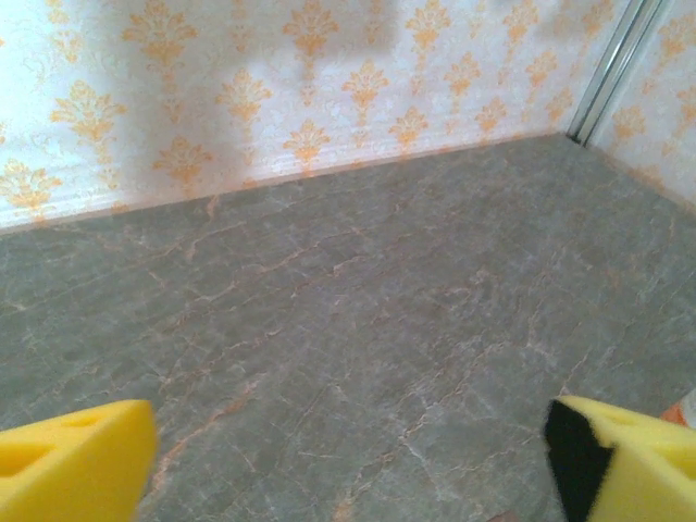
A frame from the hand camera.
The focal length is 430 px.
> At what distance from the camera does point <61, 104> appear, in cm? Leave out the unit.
36.7
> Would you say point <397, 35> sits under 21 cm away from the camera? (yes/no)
No
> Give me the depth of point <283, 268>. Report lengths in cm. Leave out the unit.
40.1
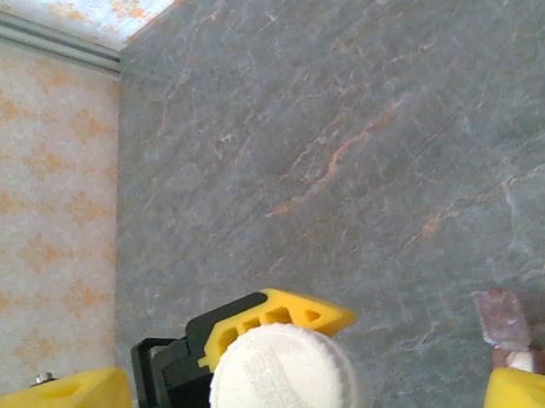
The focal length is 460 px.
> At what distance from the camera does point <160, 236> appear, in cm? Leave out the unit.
63.3
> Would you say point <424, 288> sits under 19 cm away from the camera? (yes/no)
No
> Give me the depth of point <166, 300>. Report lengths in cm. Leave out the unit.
60.9
